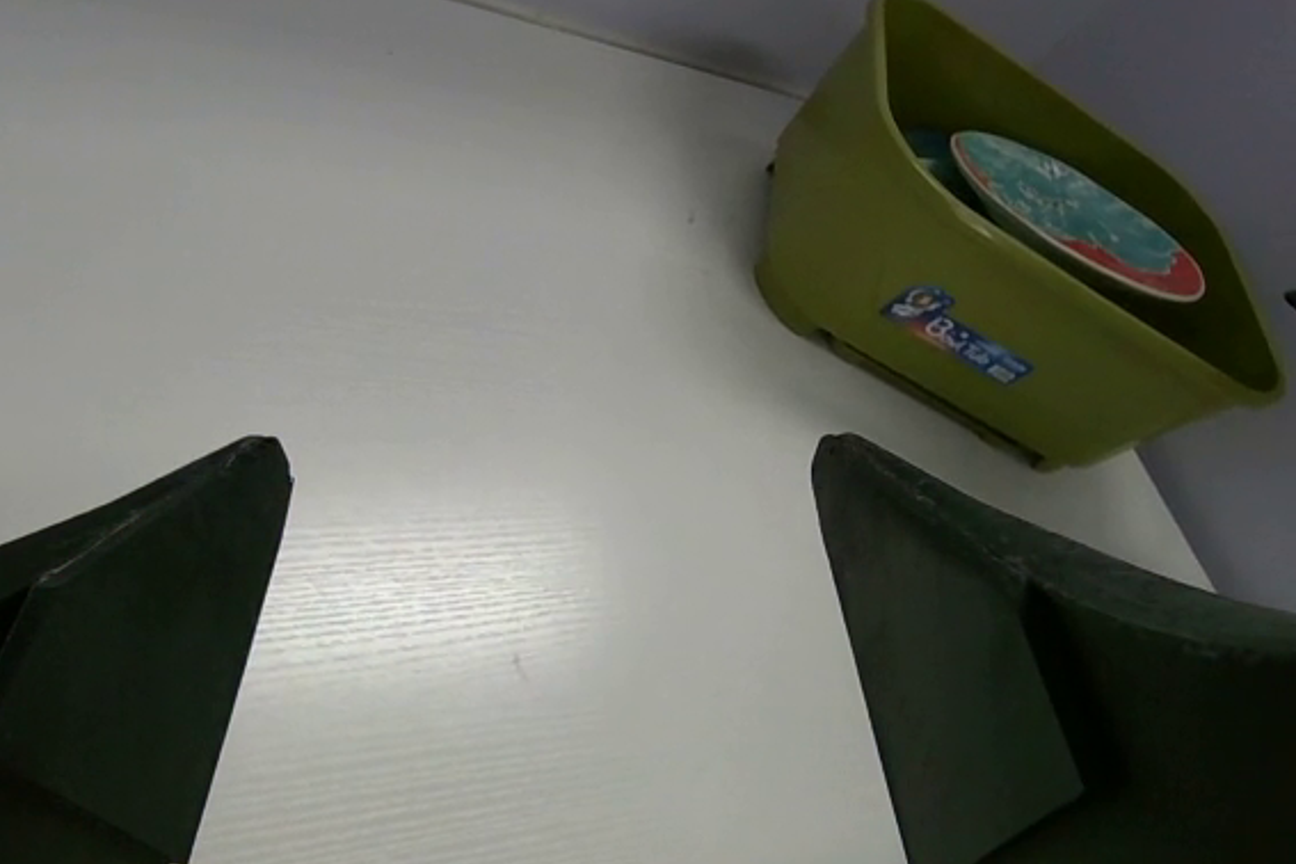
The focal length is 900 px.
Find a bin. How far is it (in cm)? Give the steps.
Location: (988, 307)
Edge pixels: (793, 120), (1217, 411)
Apparent size = √((1217 − 793)² + (411 − 120)²) = 514 px
Physical size ≈ 36.0 cm
Distance = focal length × physical size ÷ apparent size = 900 × 36.0 ÷ 514 = 63.0 cm
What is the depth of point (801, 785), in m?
0.459
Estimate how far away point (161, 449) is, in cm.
39.8
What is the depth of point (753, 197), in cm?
74.0
